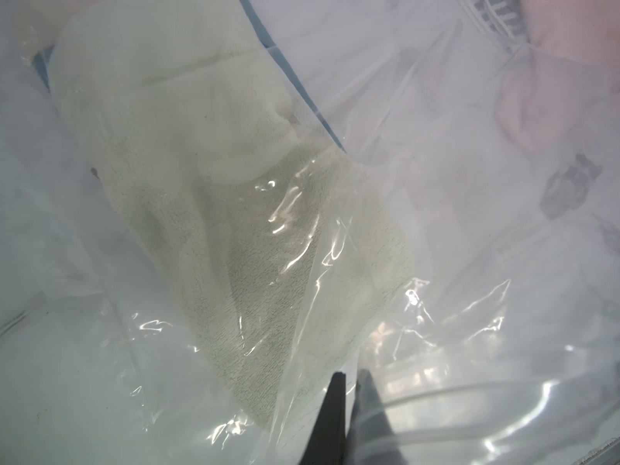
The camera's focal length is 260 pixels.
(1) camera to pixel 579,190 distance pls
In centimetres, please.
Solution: 27.5
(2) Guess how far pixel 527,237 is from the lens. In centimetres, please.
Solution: 26.6
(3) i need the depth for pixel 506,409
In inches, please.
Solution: 9.6
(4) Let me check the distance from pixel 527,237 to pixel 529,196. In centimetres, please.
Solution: 4.5
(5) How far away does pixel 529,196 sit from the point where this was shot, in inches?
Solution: 10.7
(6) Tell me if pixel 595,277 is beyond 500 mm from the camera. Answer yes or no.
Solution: no
